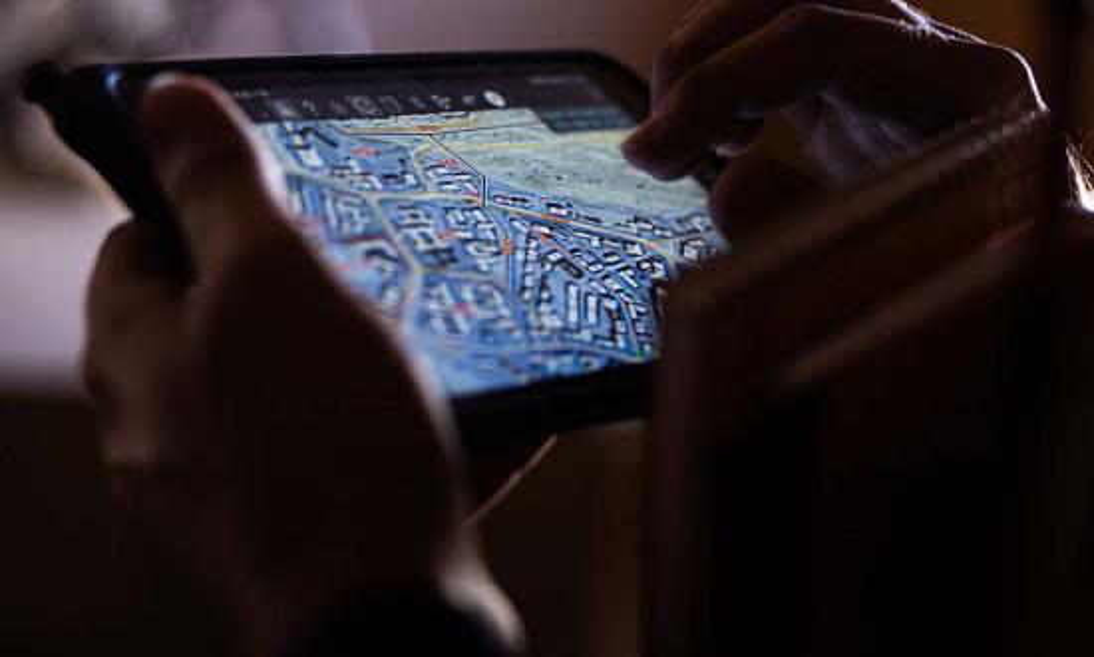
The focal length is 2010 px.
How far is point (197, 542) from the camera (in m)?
0.442
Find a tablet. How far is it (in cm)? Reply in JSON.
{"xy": [460, 214], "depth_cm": 57.5}
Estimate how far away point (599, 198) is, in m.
0.625
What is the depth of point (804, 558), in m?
0.413
